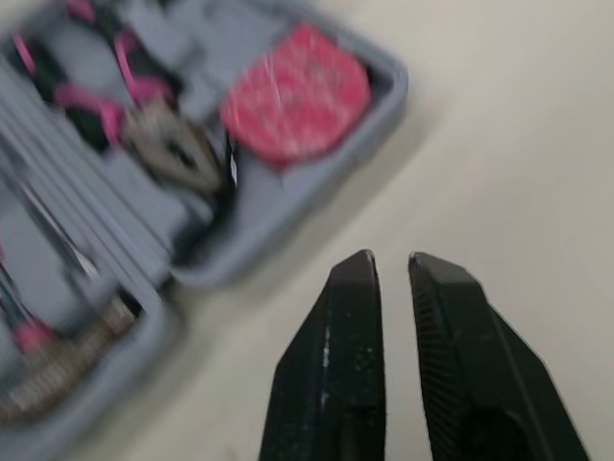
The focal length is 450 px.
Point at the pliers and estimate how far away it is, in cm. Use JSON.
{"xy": [173, 148], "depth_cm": 17.9}
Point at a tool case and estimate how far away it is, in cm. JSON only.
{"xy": [150, 233], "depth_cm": 16.8}
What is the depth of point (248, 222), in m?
0.17
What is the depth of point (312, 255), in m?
0.17
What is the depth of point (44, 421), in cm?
15.0
